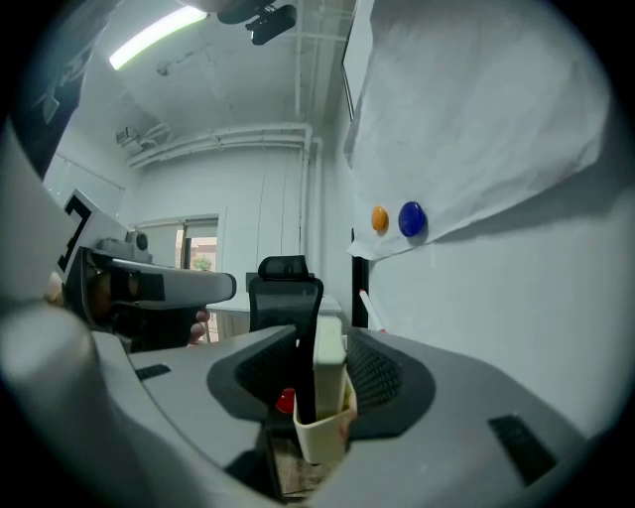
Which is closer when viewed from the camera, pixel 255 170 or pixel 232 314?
pixel 232 314

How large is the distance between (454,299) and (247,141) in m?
2.54

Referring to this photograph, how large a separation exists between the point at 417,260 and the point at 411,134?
0.11m

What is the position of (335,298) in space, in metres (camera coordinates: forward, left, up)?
(1.717, -0.178, -0.517)

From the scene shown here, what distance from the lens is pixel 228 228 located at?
5.871 ft

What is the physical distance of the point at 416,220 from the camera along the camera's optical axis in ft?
0.35

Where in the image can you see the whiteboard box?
[321,437]

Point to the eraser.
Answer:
(327, 366)

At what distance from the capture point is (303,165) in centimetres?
191.3

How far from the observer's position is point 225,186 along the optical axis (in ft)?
5.97

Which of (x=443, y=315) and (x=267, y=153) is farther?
(x=267, y=153)

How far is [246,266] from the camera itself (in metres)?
1.77

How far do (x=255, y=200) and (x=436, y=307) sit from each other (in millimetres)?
2147

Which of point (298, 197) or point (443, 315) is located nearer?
point (443, 315)

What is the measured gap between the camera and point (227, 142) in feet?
5.30

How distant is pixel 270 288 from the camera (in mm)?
944

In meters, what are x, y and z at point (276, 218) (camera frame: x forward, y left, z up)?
(1.865, 0.576, 0.462)

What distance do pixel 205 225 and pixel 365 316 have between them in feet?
8.24

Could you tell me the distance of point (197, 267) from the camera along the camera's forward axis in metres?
1.88
